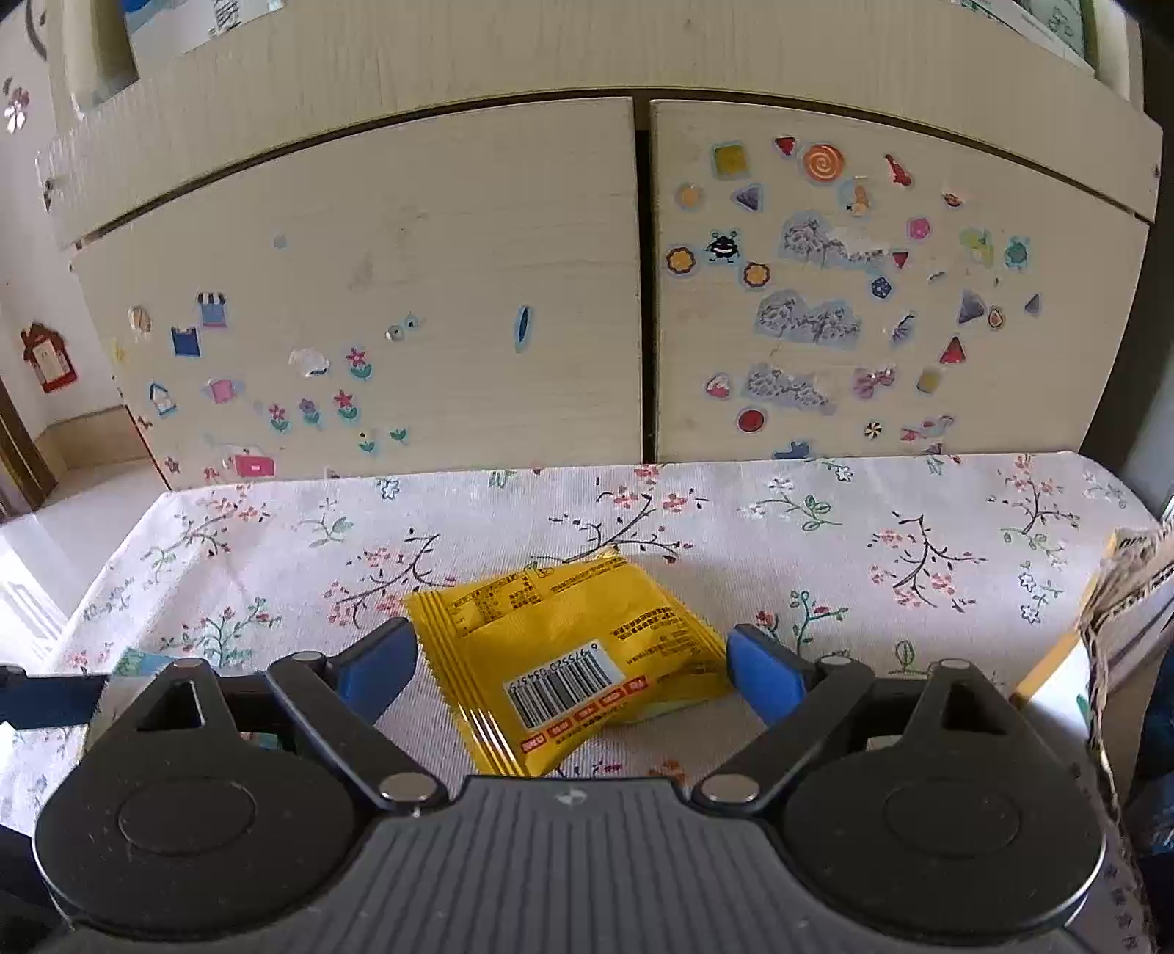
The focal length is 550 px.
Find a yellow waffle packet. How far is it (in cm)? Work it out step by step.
Location: (536, 657)
Opposite edges: (445, 698), (671, 596)
Size in the image = √((671 - 445)² + (698 - 596)²) = 248 px
Real size ≈ 6.5 cm
Depth = focal length × real size / size in the image = 550 × 6.5 / 248 = 14.4 cm
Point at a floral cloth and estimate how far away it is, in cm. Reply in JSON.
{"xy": [902, 564], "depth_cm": 17.2}
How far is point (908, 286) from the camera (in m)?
0.17
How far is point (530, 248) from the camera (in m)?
0.17
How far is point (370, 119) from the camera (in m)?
0.14
